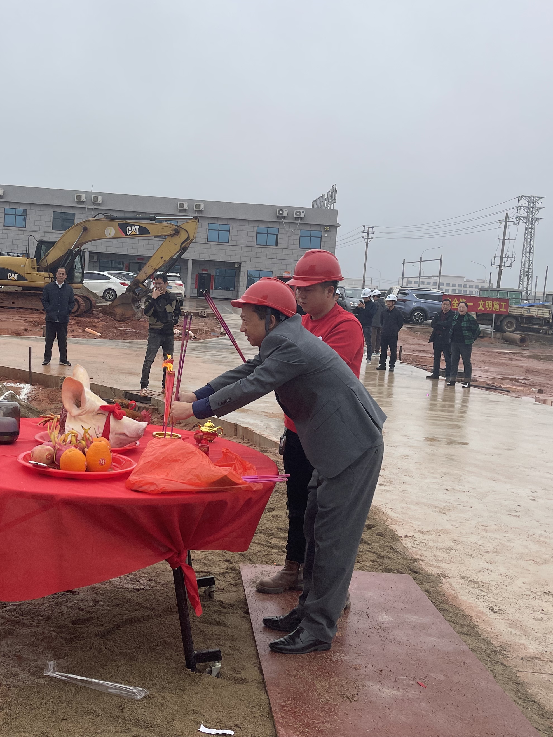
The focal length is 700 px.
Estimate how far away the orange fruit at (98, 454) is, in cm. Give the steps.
Endpoints: (98, 437), (98, 472)
Real size ≈ 14.1 cm
Size in pixels = 472 - 437 = 35 px
Depth = focal length * real size / size in pixels = 700 * 14.1 / 35 = 282.0 cm
